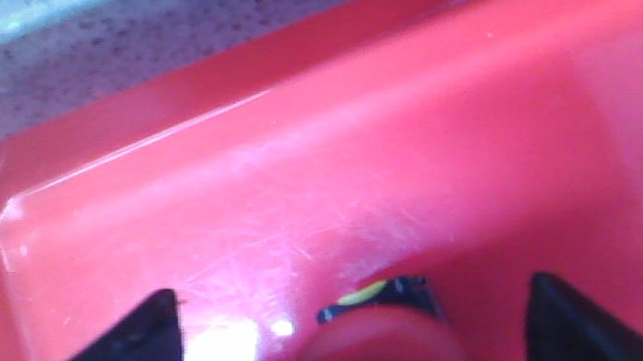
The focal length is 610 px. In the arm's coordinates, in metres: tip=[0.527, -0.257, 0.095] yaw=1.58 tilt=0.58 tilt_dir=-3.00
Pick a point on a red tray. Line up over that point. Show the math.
Red tray: at (548, 120)
Spot straight below the gripper: (364, 329)
Gap right in the picture ≈ 0.052 m
Gap up in the picture ≈ 0.057 m
Picture right, in the arm's axes = (cos(yaw), sin(yaw)) = (cos(1.58), sin(1.58)) = (-0.009, 1.000)
Picture up, in the arm's axes = (-sin(yaw), cos(yaw)) = (-1.000, -0.009)
Move = gap right × picture right + gap up × picture up = 0.052 × (-0.009, 1.000) + 0.057 × (-1.000, -0.009) = (-0.057, 0.051) m
Goal = tip + move = (0.527, -0.257) + (-0.057, 0.051) = (0.470, -0.206) m
Length of the move = √((-0.057)² + 0.051²) = 0.076 m
Already lined up (within 0.02 m)? 0.076 ≥ 0.02, so no
